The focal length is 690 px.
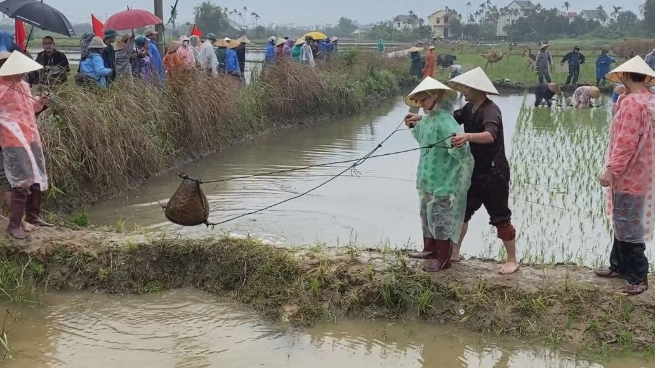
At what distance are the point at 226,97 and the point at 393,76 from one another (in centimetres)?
1101

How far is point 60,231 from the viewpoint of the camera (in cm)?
540

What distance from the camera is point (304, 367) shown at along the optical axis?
3955mm

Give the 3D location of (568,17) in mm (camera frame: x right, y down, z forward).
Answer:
(23022, -15948, 66143)

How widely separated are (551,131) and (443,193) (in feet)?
28.7

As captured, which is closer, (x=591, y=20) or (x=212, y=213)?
(x=212, y=213)

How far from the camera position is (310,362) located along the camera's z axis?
13.2ft

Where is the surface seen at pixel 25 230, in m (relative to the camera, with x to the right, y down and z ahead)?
(-2.31, 0.36, 5.23)

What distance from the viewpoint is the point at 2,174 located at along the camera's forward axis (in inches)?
204

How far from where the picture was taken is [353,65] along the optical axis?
18609 mm

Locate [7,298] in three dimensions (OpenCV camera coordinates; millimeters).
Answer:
(-2233, 799, 4783)

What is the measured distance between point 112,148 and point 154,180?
105 cm

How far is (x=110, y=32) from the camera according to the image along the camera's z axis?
29.8 ft

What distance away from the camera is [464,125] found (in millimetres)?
4595

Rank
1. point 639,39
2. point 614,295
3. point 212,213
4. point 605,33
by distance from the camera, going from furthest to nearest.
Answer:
point 605,33 > point 639,39 > point 212,213 > point 614,295

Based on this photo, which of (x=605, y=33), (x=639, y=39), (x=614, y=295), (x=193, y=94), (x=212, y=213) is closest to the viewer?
(x=614, y=295)

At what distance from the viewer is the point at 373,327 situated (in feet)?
14.6

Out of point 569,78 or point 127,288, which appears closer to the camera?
point 127,288

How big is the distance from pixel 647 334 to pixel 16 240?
14.2 ft

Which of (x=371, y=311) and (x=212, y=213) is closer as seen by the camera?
(x=371, y=311)

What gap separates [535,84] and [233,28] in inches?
1433

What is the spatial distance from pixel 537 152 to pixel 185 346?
738cm

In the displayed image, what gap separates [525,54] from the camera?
30.0 metres
